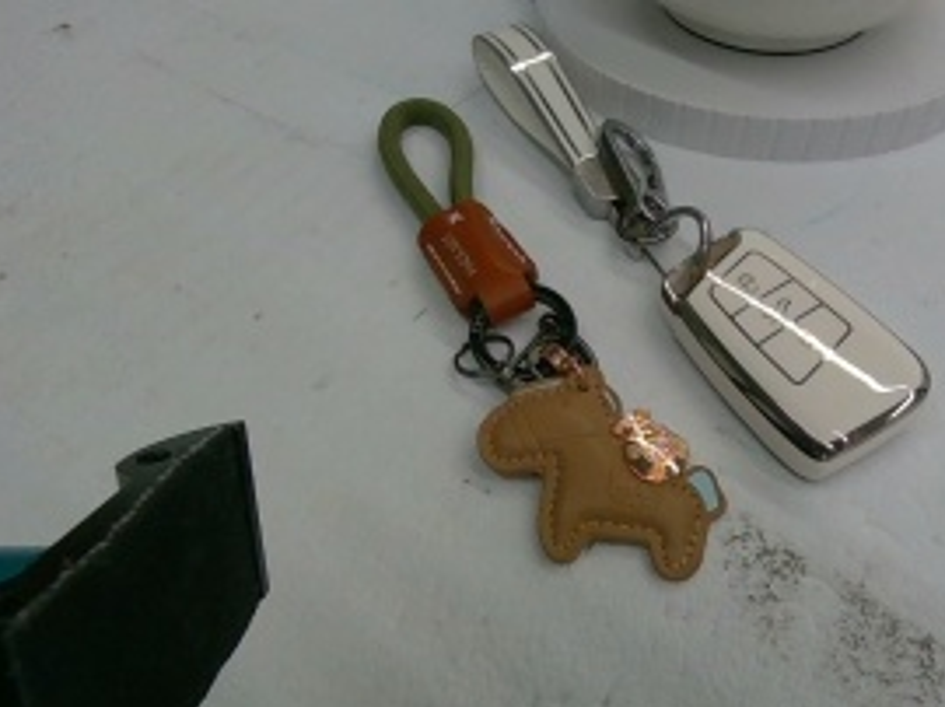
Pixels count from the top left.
- Does nudging the silver car key fob @ (820, 376) toward the left edge of the picture mean closing in on the keychain @ (628, 495) sideways?
Options: yes | no
- yes
- If you cropped rows off the top of the photo one at a time, which of the silver car key fob @ (820, 376) or the keychain @ (628, 495) would disappear first?
Options: the keychain | the silver car key fob
- the silver car key fob
- If the silver car key fob @ (820, 376) started tipping sideways toward the keychain @ (628, 495), which side of the silver car key fob @ (820, 376), left or right as the camera sees it, would need a brace?
Options: left | right
- left
- If the white strap @ (519, 71) is ranked as less distant from the camera than the keychain @ (628, 495), is that ranking correct or wrong?
Options: correct | wrong
- wrong
